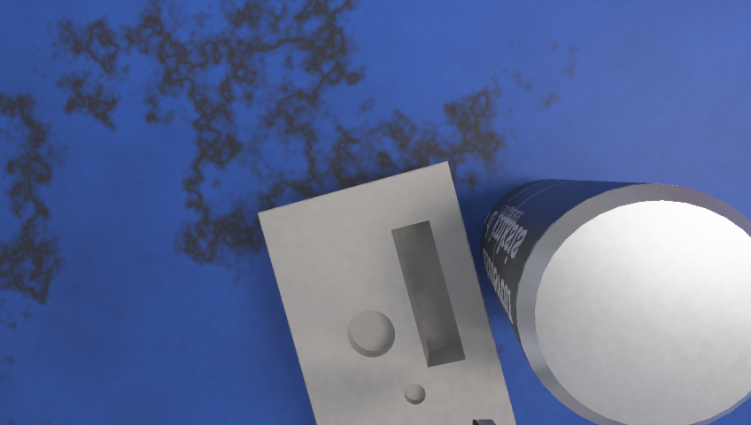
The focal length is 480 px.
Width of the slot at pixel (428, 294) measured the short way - 0.016 m
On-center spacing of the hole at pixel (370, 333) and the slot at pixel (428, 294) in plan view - 0.029 m
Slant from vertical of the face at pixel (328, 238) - 90°
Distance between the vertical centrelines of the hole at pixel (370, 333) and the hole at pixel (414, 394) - 0.030 m
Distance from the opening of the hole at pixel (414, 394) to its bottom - 0.004 m
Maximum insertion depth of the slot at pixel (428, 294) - 0.018 m
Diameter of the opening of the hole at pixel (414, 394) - 0.009 m
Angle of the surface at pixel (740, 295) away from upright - 90°
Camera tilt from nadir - 9°
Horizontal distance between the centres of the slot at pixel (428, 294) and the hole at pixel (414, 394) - 0.042 m
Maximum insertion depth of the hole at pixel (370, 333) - 0.007 m
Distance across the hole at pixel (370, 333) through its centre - 0.020 m
